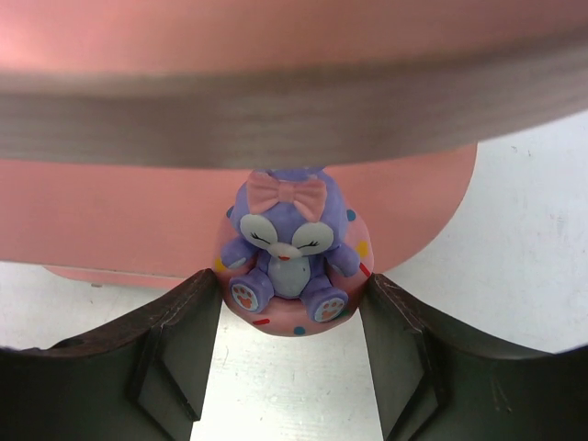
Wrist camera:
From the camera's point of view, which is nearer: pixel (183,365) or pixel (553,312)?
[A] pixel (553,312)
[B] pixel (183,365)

[B]

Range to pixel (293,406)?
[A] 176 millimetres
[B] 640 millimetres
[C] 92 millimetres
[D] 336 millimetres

[D]

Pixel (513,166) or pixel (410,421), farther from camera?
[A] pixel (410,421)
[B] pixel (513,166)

[B]

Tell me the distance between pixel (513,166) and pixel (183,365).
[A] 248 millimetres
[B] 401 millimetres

[B]

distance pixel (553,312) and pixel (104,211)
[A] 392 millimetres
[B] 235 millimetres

[A]

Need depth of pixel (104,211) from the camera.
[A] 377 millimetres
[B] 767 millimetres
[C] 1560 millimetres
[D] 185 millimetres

[D]

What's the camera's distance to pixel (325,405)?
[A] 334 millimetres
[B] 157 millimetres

[A]

